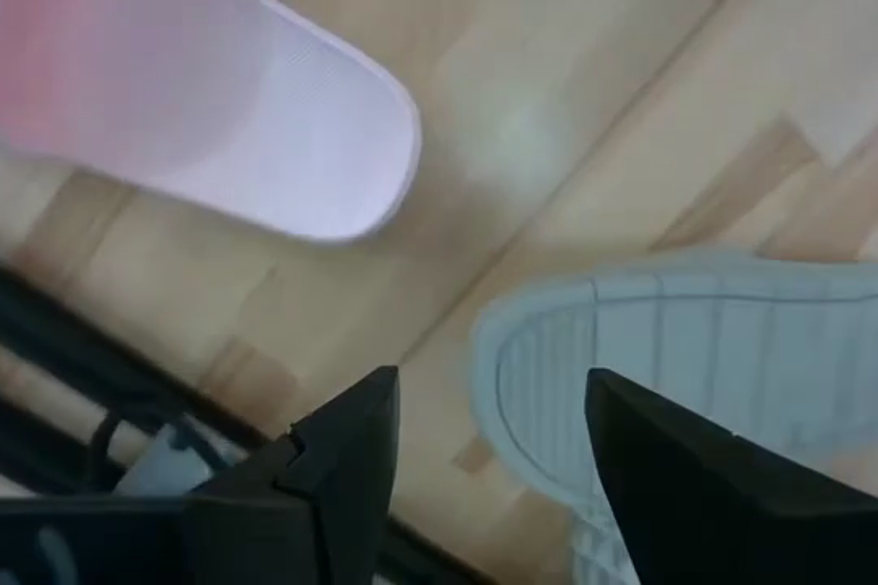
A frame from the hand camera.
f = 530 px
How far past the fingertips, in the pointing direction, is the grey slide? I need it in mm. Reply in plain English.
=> Moving straight along its axis, the tool tip reaches the level of the grey slide after 101 millimeters.
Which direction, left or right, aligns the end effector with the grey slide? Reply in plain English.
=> To bring the tool in line with the grey slide, nudge it right.
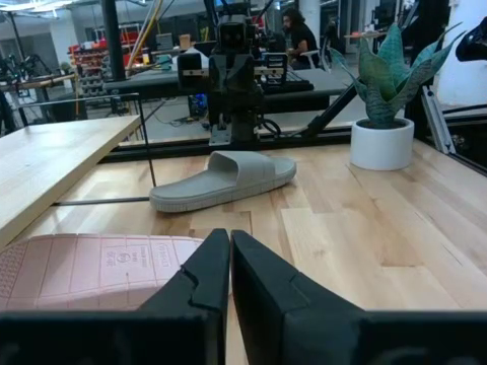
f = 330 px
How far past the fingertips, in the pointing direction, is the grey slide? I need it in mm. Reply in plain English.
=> Moving straight along its axis, the tool tip reaches the level of the grey slide after 398 millimeters.
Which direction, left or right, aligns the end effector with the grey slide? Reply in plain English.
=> To bring the tool in line with the grey slide, nudge it right.
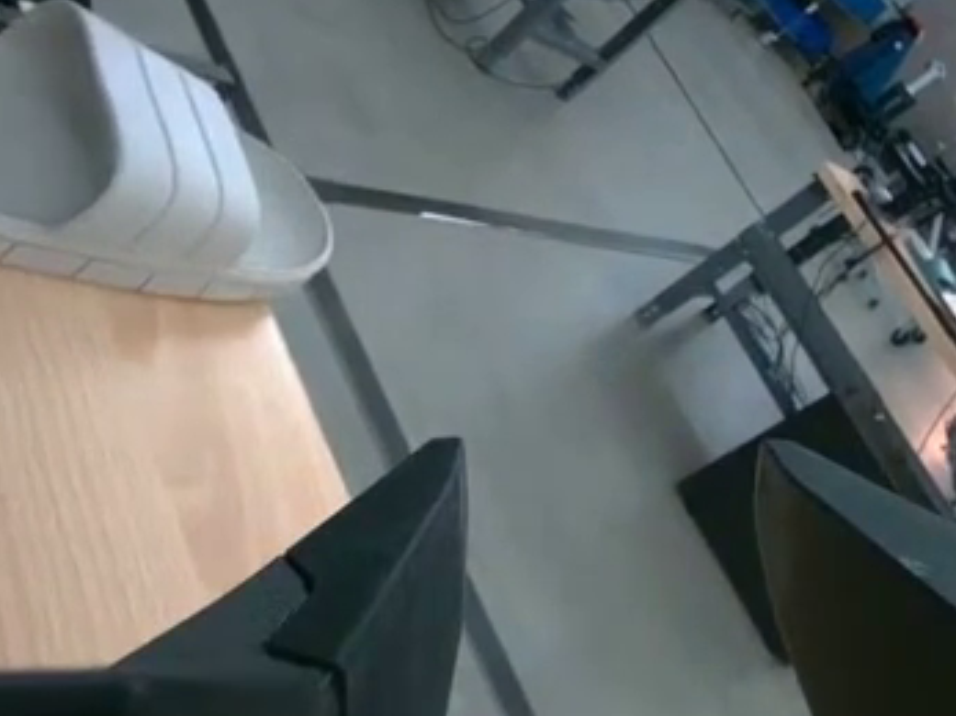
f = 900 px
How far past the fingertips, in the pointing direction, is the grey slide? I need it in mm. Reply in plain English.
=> Moving straight along its axis, the tool tip reaches the level of the grey slide after 230 millimeters.
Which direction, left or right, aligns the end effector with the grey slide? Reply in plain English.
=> To bring the tool in line with the grey slide, nudge it left.
